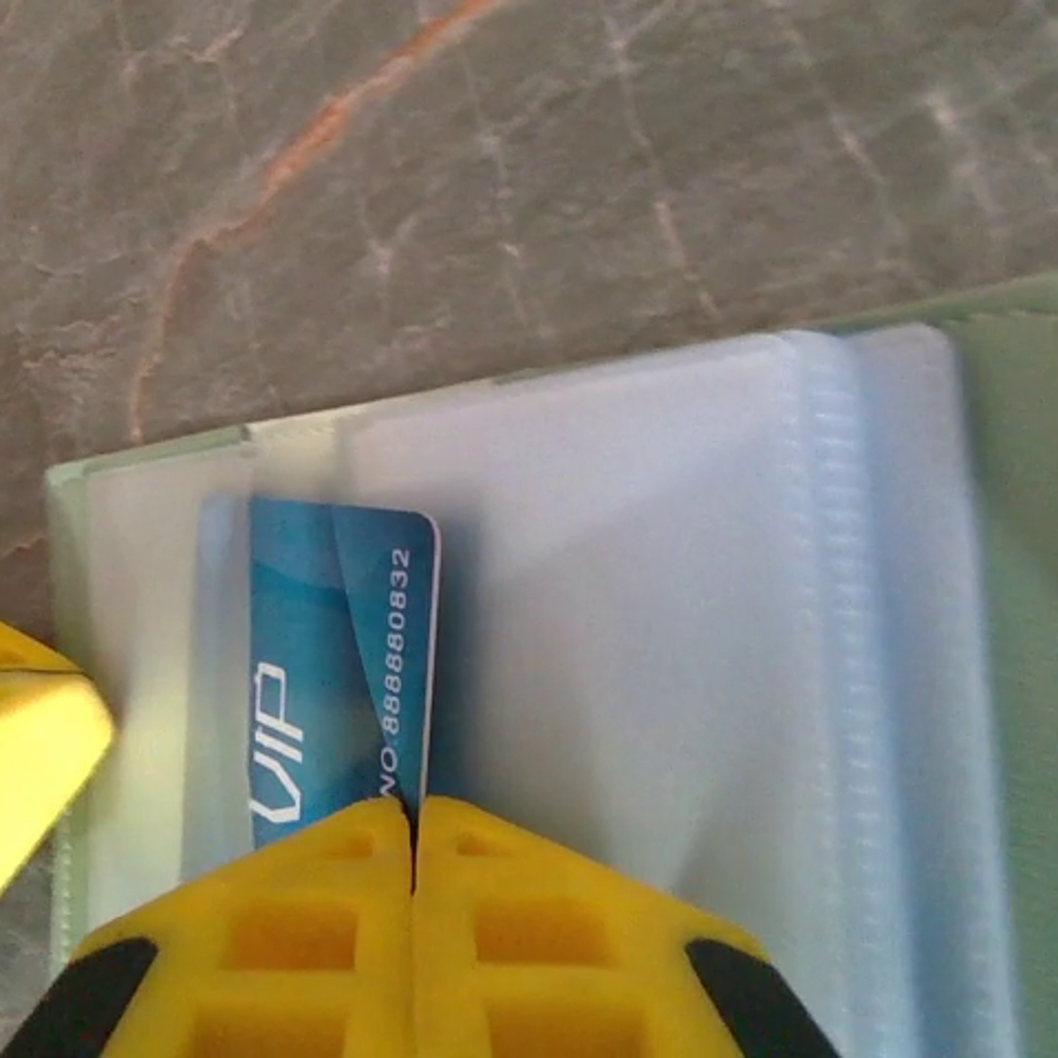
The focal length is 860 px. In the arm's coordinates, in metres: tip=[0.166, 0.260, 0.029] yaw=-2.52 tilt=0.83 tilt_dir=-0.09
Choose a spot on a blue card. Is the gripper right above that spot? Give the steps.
Blue card: at (344, 578)
Going straight down, the gripper lands at: (504, 813)
Error right in the image ≈ -0.011 m
Error up in the image ≈ 0.029 m
Image right, in the arm's axes = (cos(yaw), sin(yaw)) = (cos(-2.52), sin(-2.52)) = (-0.813, -0.582)
Image up, in the arm's axes = (-sin(yaw), cos(yaw)) = (0.582, -0.813)
Move = error right * image right + error up * image up = -0.011 * (-0.813, -0.582) + 0.029 * (0.582, -0.813) = (0.026, -0.017) m
Target = tip + move = (0.166, 0.260) + (0.026, -0.017) = (0.192, 0.243) m
Distance to move = sqrt(0.026^2 + (-0.017)^2) = 0.031 m
Lined up (within 0.02 m)? 0.031 >= 0.02, so no
